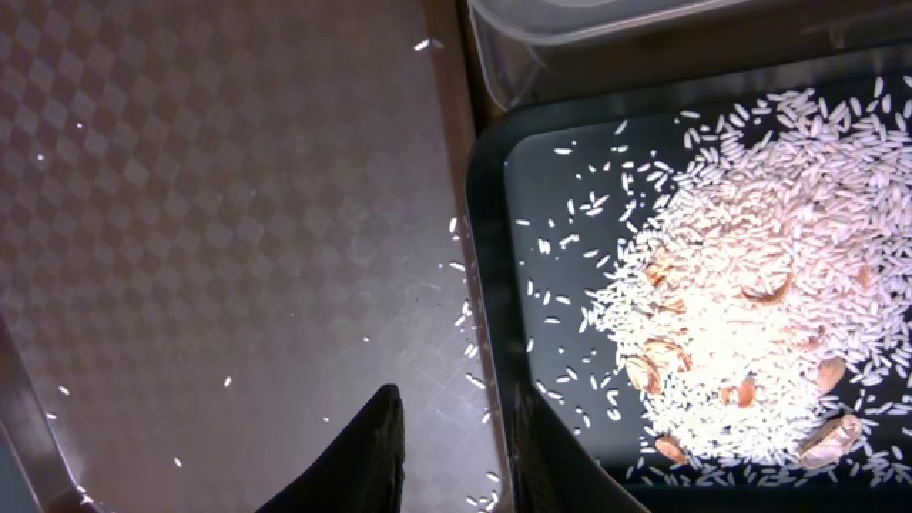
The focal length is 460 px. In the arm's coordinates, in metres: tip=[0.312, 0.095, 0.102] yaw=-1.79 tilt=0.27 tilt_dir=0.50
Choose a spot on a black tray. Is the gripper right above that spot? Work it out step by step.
Black tray: at (520, 183)
Going straight down, the gripper lands at: (497, 280)
Error right in the image ≈ 0.008 m
Error up in the image ≈ 0.041 m
Image right, in the arm's axes = (cos(yaw), sin(yaw)) = (cos(-1.79), sin(-1.79)) = (-0.217, -0.976)
Image up, in the arm's axes = (-sin(yaw), cos(yaw)) = (0.976, -0.217)
Move = error right × image right + error up × image up = 0.008 × (-0.217, -0.976) + 0.041 × (0.976, -0.217) = (0.038, -0.017) m
Target = tip + move = (0.312, 0.095) + (0.038, -0.017) = (0.350, 0.078) m
Length of the move = √(0.038² + (-0.017)²) = 0.042 m
Lined up (within 0.02 m)? 0.042 ≥ 0.02, so no
